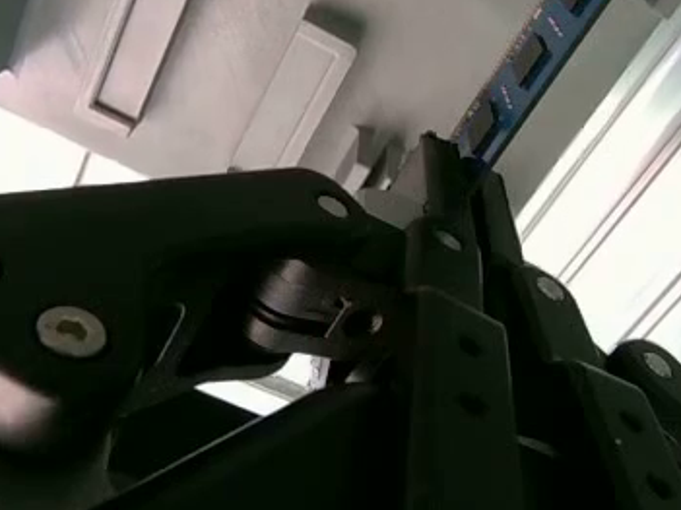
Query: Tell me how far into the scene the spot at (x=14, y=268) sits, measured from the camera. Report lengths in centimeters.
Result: about 8 centimeters
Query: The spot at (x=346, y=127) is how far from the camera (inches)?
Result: about 9 inches
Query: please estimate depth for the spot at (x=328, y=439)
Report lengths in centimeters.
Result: about 8 centimeters
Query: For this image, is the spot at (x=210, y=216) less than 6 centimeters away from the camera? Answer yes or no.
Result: no
